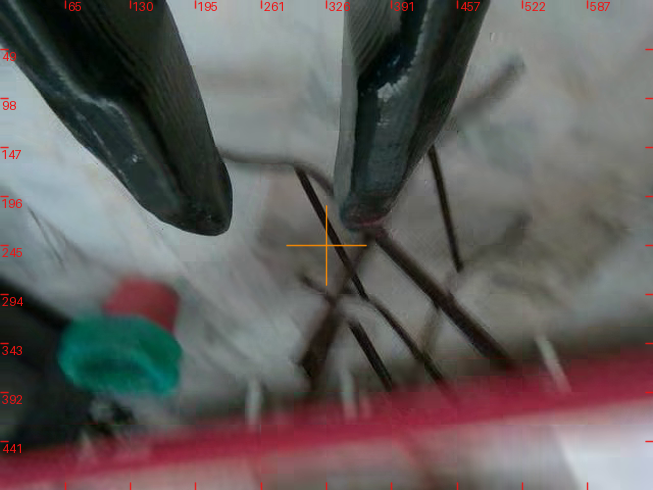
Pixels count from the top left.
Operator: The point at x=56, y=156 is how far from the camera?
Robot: 856 mm.
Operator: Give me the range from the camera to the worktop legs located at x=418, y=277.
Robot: 515 mm.
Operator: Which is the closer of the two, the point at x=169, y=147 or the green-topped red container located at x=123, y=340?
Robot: The point at x=169, y=147.
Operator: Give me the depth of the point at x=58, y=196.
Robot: 937 mm.
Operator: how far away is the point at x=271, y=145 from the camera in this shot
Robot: 861 mm.
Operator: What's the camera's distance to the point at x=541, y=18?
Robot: 750 mm.
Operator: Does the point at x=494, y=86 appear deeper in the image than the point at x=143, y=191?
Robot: Yes.
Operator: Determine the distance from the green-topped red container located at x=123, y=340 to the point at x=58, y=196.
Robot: 363 mm.
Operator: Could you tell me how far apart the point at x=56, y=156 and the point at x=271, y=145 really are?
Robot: 452 mm.
